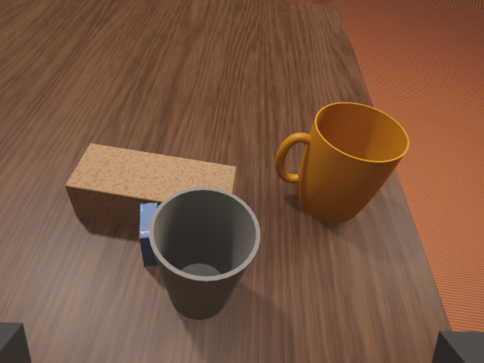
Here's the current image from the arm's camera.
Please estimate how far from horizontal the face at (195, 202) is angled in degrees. 83 deg
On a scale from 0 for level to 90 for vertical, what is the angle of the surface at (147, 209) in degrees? 0 deg
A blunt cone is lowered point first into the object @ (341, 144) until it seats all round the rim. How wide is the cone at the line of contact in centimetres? 8.5 cm
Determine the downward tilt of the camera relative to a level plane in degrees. 47 deg
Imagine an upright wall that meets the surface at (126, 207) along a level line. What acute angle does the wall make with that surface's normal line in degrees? 90 deg
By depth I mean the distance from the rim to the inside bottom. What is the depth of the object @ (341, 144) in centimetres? 9.4 cm
